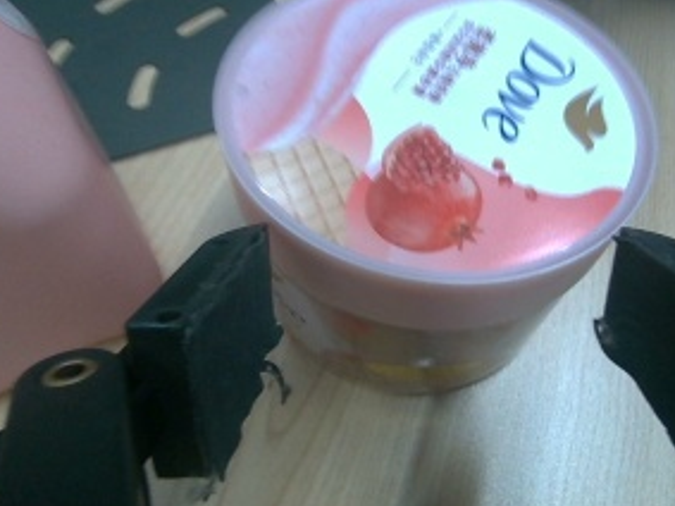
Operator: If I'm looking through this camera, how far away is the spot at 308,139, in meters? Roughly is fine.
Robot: About 0.09 m
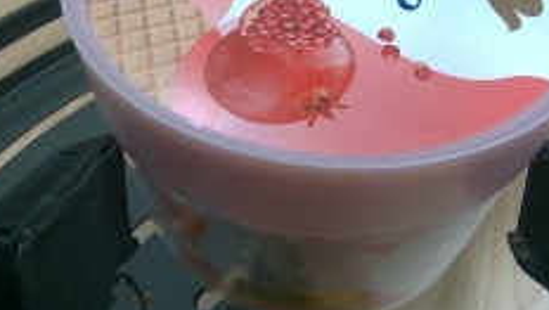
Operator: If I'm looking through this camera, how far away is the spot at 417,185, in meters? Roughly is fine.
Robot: About 0.06 m
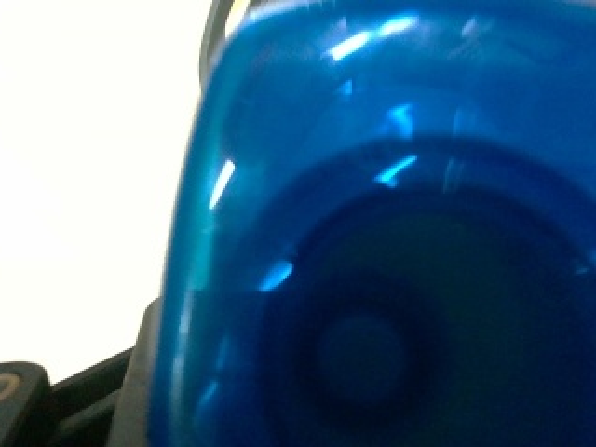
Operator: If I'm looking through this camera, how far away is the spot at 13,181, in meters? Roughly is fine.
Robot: About 0.22 m
